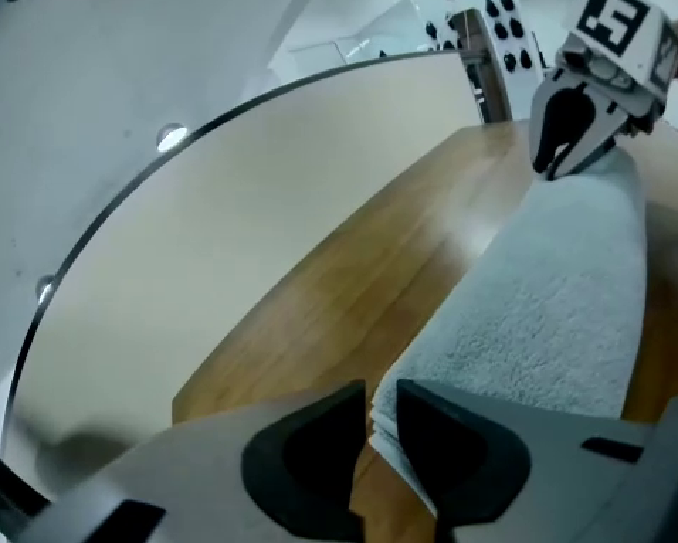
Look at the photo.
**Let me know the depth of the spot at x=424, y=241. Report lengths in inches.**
9.2 inches.

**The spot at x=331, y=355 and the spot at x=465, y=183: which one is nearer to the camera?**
The spot at x=331, y=355.

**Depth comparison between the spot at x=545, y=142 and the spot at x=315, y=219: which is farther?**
The spot at x=315, y=219.

